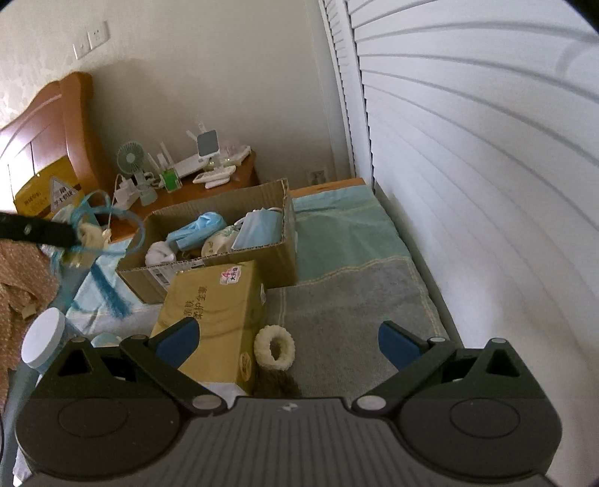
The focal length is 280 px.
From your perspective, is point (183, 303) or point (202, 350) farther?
point (183, 303)

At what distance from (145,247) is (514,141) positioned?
1.432 feet

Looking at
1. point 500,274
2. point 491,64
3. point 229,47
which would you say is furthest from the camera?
point 229,47

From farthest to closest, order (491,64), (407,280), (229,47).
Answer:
(229,47)
(407,280)
(491,64)

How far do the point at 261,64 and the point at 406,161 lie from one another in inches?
29.15

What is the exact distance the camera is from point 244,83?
80.6 cm

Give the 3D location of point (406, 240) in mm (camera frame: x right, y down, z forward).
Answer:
(163, -23, 369)

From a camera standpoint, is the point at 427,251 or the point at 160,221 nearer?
the point at 427,251

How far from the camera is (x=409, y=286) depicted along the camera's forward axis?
0.269m

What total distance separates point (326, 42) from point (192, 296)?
0.875 m

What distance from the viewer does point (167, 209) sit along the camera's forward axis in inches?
15.83

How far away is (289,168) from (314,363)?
894 millimetres

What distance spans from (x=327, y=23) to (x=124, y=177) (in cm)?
84.7

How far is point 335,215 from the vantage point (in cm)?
39.7

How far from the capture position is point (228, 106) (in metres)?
0.856

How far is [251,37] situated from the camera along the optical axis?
0.701 metres

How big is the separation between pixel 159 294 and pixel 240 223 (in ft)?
0.472

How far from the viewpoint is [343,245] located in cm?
34.3

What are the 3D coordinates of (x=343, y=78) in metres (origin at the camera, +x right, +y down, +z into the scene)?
(0.159, -0.535, 0.703)

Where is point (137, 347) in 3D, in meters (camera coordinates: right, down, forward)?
(-0.051, 0.030, 0.080)

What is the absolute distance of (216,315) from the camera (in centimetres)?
22.7

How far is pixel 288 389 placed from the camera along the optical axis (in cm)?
20.7

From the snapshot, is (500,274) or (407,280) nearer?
(500,274)
